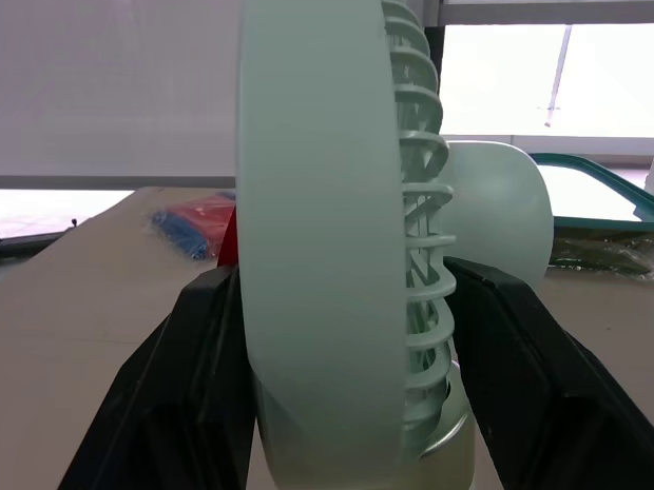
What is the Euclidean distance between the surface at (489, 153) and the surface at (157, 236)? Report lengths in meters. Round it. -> 0.45
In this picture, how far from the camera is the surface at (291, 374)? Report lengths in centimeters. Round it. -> 6
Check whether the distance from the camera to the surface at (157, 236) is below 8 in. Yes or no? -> No
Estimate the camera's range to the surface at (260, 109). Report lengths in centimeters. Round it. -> 6
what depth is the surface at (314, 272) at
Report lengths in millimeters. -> 60
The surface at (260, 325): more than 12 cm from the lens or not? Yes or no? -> No
